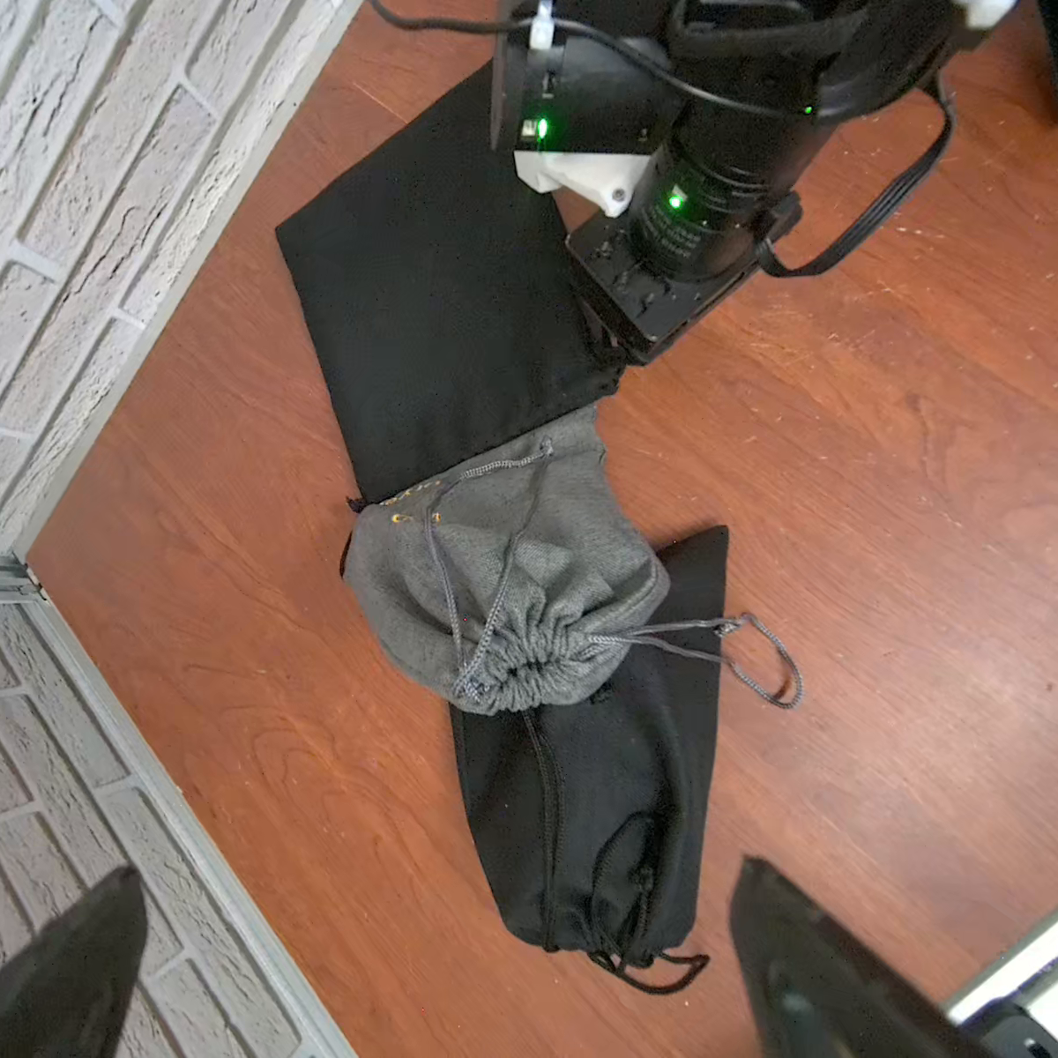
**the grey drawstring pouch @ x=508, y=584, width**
about 17.2 centimetres

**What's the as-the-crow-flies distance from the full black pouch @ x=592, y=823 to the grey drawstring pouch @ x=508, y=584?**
about 12.7 centimetres

